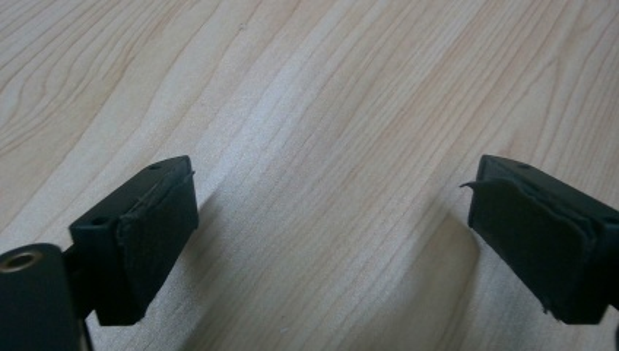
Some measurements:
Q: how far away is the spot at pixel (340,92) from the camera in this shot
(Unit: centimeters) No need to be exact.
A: The camera is 12 cm from the spot at pixel (340,92).
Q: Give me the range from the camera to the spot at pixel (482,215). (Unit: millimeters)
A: Looks like 86 mm.
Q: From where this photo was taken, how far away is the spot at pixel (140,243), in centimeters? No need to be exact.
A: Its depth is about 6 cm.
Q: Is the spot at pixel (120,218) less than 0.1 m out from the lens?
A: yes
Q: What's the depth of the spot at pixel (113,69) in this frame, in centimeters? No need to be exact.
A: Close to 12 cm.
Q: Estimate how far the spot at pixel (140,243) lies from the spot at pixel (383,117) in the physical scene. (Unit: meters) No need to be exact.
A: They're about 0.09 m apart.
